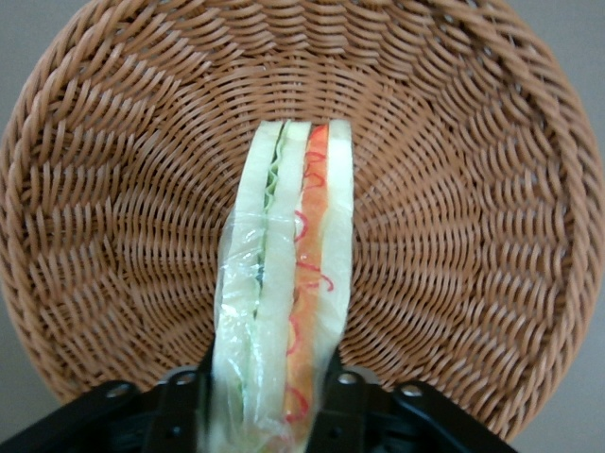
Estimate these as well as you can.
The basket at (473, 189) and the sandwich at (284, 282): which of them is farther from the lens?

the basket

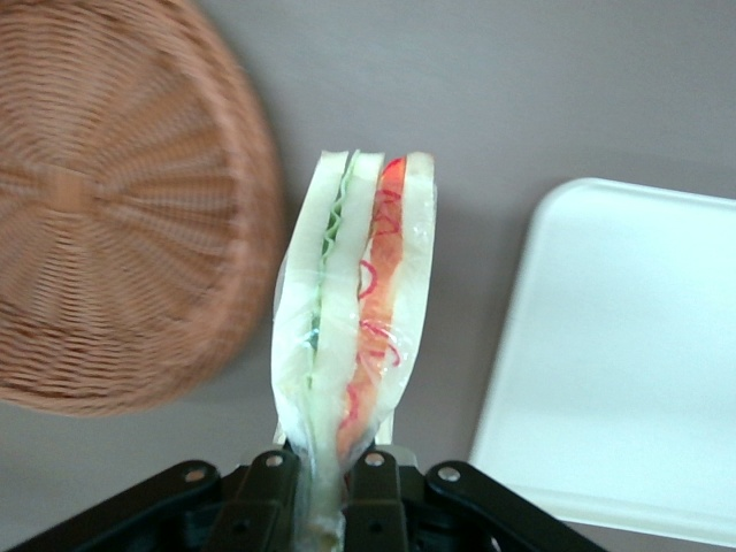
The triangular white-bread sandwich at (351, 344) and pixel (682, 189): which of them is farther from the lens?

pixel (682, 189)

